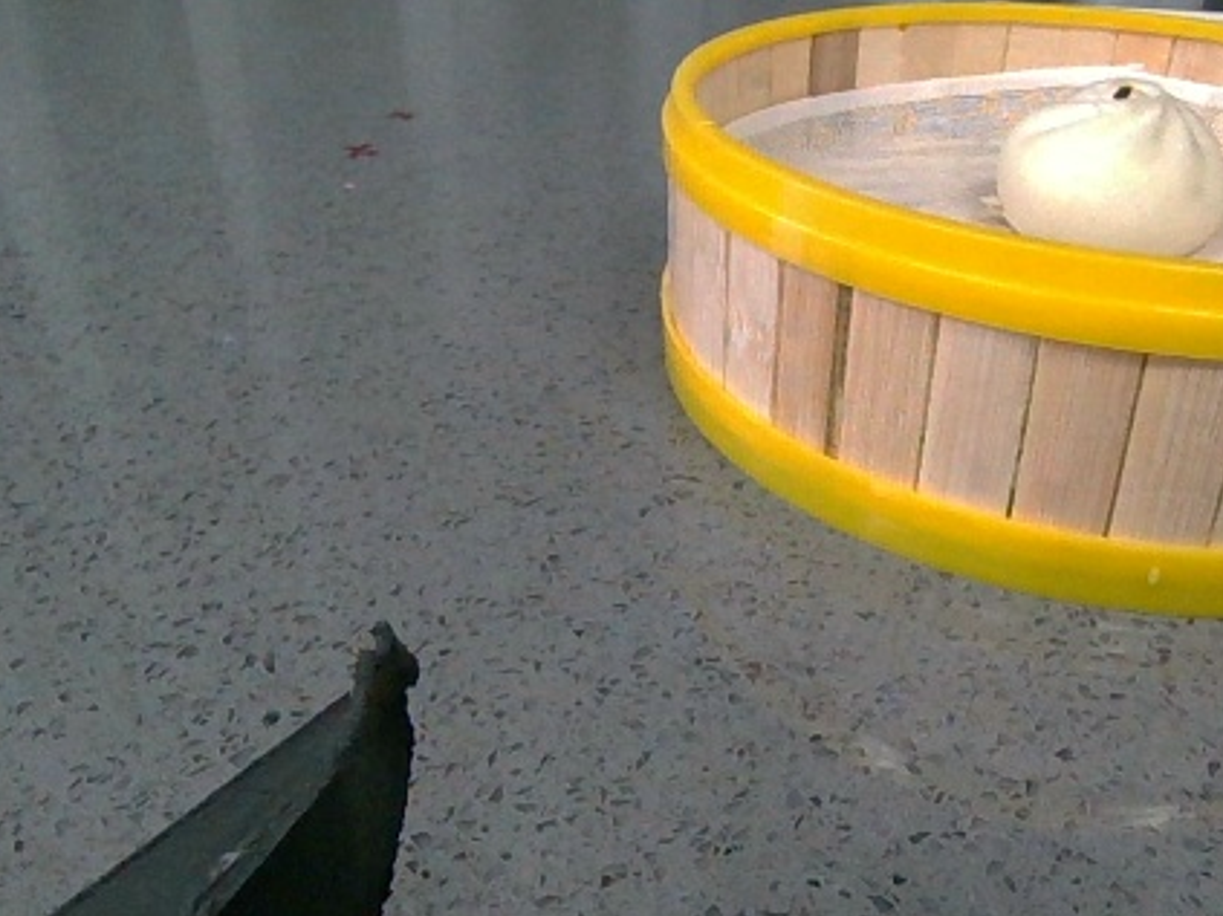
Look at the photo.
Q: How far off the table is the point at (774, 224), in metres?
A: 0.059 meters
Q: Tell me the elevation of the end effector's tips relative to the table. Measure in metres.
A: 0.062 meters
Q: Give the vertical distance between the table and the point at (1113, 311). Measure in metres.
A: 0.059 meters
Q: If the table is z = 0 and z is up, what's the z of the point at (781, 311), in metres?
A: 0.042 meters
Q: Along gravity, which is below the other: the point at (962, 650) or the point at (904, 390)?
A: the point at (962, 650)
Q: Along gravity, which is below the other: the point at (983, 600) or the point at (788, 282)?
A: the point at (983, 600)
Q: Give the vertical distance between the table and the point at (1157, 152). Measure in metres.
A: 0.057 meters
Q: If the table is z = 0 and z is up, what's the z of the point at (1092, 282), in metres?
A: 0.063 meters
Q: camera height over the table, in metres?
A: 0.135 meters
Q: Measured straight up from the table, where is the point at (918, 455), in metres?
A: 0.023 meters
